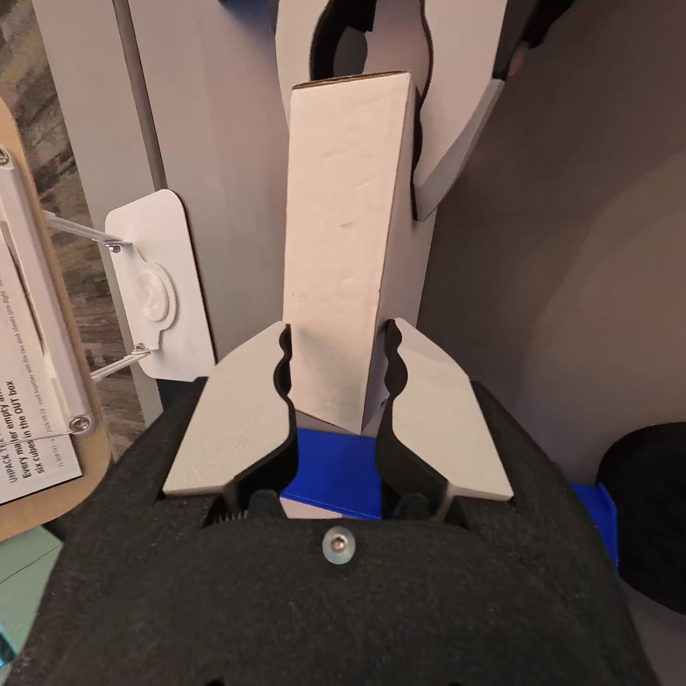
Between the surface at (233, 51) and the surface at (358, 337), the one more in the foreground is the surface at (358, 337).
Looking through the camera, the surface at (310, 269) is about 13.5cm away.
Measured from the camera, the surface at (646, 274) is 16.2cm away.
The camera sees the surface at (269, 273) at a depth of 28.3cm.
